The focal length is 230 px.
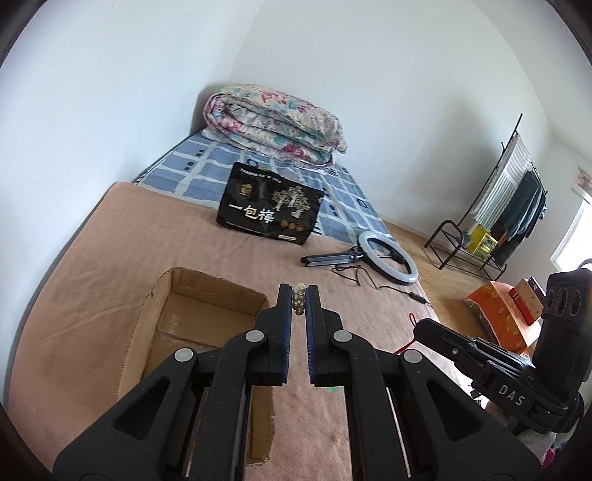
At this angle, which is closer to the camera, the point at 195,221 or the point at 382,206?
the point at 195,221

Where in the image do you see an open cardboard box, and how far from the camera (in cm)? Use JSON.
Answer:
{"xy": [218, 285], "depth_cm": 33.4}

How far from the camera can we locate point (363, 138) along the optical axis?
156.7cm

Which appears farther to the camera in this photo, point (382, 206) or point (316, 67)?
point (382, 206)

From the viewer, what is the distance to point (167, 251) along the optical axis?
1.294ft

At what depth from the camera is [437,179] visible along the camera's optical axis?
1810 millimetres

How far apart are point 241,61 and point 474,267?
332.1 cm

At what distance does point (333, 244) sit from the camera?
0.659 metres

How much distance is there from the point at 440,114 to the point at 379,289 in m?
1.729

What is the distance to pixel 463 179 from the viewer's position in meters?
1.806

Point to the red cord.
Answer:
(410, 318)

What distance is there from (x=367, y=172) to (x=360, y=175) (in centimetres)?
5.6

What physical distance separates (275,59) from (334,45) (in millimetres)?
412

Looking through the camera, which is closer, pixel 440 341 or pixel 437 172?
pixel 440 341

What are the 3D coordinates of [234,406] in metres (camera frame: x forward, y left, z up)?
(0.044, 0.016, -0.044)

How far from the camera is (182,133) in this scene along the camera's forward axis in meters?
0.852

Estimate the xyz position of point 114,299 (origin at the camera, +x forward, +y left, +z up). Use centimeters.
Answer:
(26.4, 28.9, -10.5)

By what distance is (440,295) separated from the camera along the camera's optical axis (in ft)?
4.577

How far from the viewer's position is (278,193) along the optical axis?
0.528 metres

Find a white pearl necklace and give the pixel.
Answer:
(299,300)
